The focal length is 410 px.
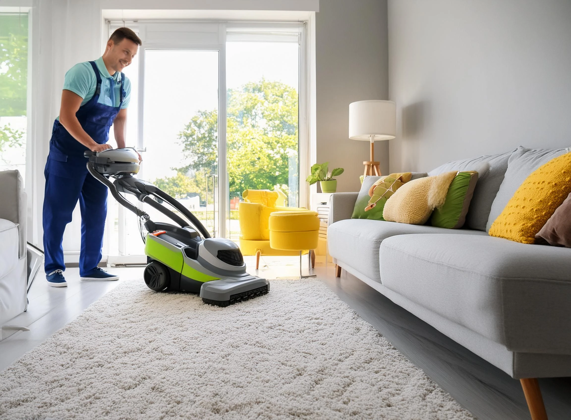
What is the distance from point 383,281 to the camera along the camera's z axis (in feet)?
5.68

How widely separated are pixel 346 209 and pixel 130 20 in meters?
3.00

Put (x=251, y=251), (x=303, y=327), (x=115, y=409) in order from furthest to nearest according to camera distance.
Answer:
(x=251, y=251) > (x=303, y=327) > (x=115, y=409)

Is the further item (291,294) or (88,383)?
(291,294)

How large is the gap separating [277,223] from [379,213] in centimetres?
69

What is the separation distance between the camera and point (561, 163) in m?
1.34

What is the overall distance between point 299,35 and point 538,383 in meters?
4.00

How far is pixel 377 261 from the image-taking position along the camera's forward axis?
182 cm

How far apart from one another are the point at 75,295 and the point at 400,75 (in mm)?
3227

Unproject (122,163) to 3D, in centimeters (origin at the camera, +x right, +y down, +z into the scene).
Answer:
(-97, -27, 245)

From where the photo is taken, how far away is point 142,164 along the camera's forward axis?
162 inches

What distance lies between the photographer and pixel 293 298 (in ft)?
7.42

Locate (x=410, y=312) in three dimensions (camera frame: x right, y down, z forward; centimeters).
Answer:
(52, 43, 171)

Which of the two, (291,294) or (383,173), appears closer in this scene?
(291,294)

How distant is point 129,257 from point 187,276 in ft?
6.02

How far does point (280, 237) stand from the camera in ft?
9.27

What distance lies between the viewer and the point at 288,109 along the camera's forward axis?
14.3 ft

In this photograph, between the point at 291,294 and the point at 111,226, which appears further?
the point at 111,226

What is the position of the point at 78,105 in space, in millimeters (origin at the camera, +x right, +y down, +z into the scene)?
(-1341, -676, 2662)

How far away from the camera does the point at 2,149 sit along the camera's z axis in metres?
3.53

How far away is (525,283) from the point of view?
93cm

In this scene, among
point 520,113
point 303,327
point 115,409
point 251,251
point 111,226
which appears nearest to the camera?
point 115,409

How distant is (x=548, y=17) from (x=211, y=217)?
10.4 feet
